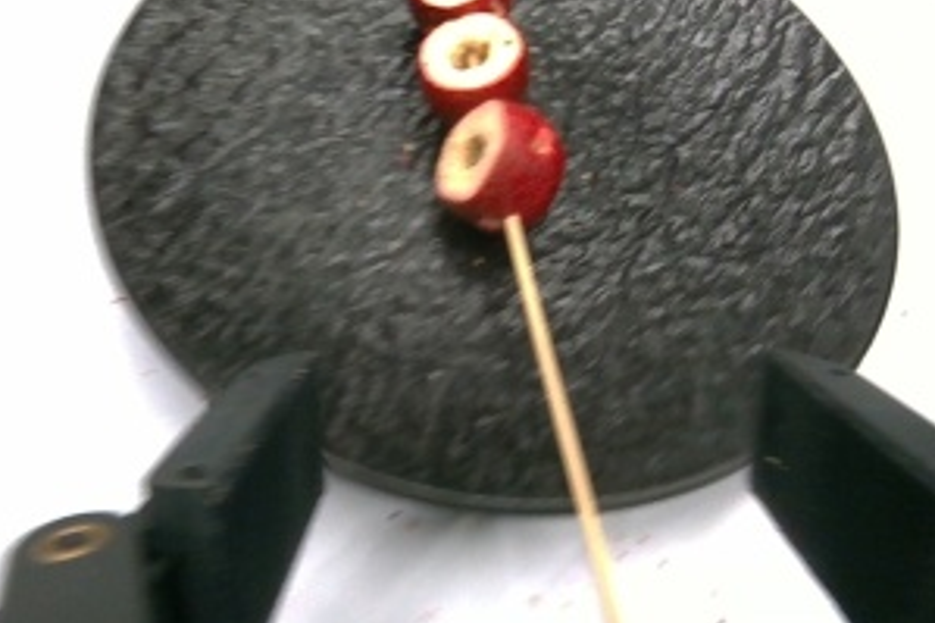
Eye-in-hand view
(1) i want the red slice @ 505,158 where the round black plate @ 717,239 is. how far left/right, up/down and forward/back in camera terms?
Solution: 58 mm right, 16 mm down and 20 mm forward.
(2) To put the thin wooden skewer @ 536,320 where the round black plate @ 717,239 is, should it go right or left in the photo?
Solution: Right.
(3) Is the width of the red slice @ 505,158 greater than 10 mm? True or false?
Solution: True.
